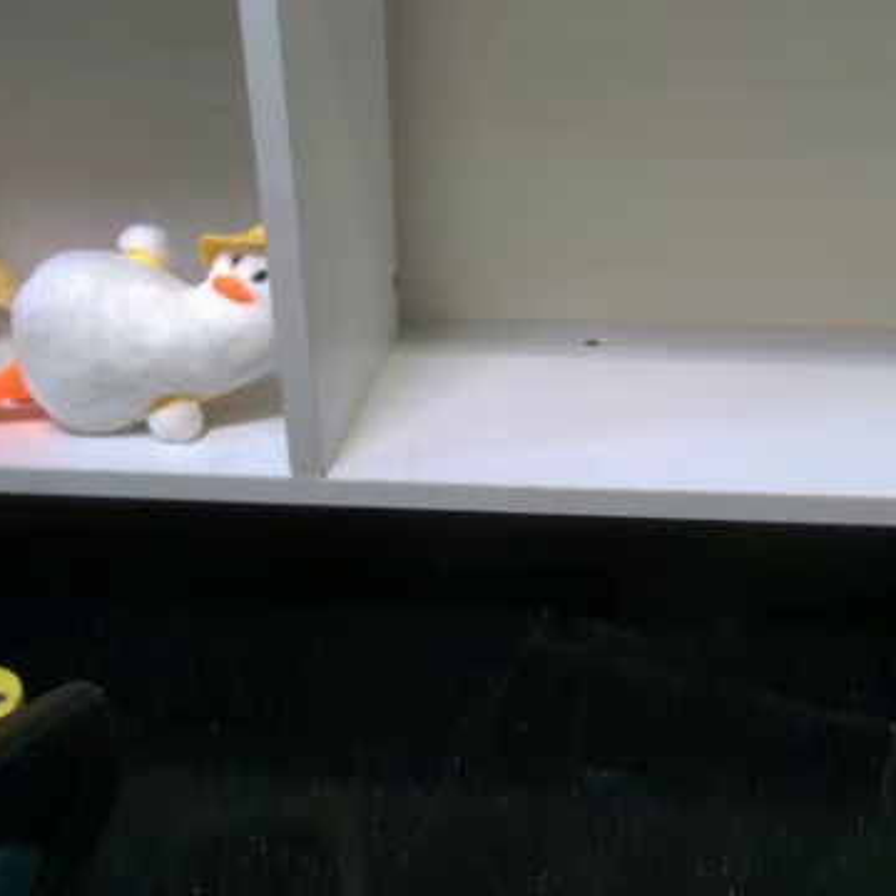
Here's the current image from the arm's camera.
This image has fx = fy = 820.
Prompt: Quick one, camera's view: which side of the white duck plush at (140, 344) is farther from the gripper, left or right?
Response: left

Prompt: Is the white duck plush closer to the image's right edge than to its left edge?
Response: no

